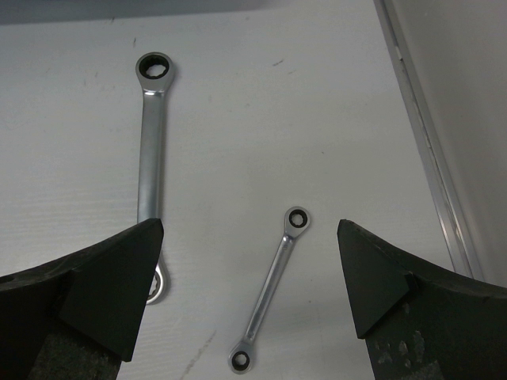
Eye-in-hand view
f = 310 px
Question: The long combination wrench at (x=149, y=150) would linger in the frame longest under a pan in which direction, right or left?
Answer: left

Question: To carry something from the long combination wrench at (x=149, y=150) over to the small silver wrench at (x=268, y=291), which direction in the camera image does the arm travel, right or left?
Answer: right

Question: With y pointing up, when moving the mouse from the small silver wrench at (x=268, y=291) to the long combination wrench at (x=149, y=150), is the vertical offset positive or negative?
Answer: positive

